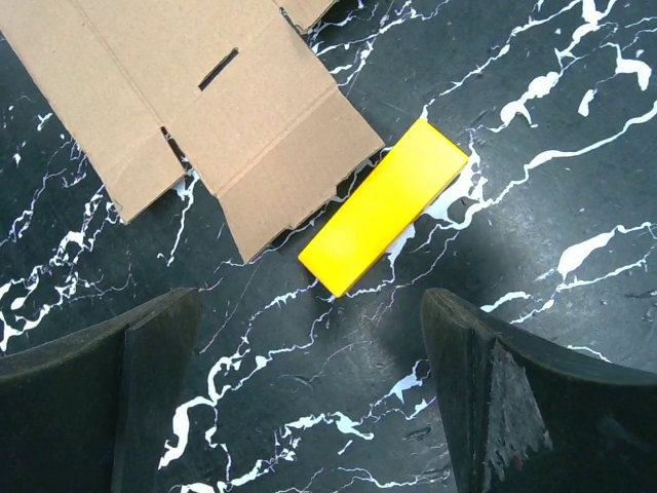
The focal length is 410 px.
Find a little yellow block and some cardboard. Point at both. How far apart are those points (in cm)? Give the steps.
Little yellow block: pixel (425, 161), depth ~ 17.8 cm
Cardboard: pixel (220, 74), depth ~ 22.2 cm
Offset across the image ~ 11.8 cm
Depth offset = 22.2 - 17.8 = 4.4 cm
Straight-line distance = sqrt(offset across the image**2 + depth offset**2) = sqrt(11.8**2 + 4.4**2) = 12.6 cm
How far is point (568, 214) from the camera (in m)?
0.175
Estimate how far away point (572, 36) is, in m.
0.171
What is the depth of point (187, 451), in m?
0.242
